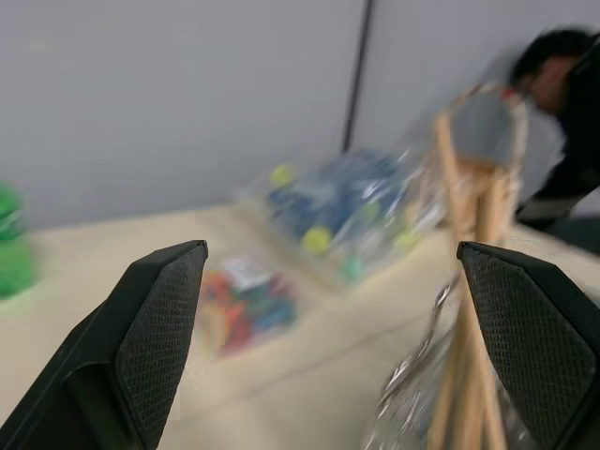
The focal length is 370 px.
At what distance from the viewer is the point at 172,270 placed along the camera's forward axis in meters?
0.079

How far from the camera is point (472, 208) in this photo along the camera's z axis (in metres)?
0.189

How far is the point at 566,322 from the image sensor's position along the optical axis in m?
0.063

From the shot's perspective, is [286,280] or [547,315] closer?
[547,315]

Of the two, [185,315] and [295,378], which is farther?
[295,378]

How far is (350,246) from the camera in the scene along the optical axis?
0.484 meters

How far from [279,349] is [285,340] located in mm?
14

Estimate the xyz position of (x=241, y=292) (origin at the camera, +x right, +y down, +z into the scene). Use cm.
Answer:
(-5.7, 6.6, 37.3)

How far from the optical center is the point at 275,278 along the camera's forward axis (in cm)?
40.5

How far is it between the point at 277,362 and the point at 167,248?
288mm

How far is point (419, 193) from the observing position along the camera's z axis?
58.8cm

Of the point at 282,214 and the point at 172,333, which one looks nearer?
the point at 172,333

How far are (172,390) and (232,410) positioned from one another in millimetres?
257

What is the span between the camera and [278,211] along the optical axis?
52.8 cm

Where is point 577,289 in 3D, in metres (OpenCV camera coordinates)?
(0.053, 0.012, 0.070)

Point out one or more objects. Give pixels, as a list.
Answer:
- person (562, 123)

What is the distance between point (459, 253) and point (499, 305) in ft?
0.081

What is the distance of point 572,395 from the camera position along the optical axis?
0.061 m
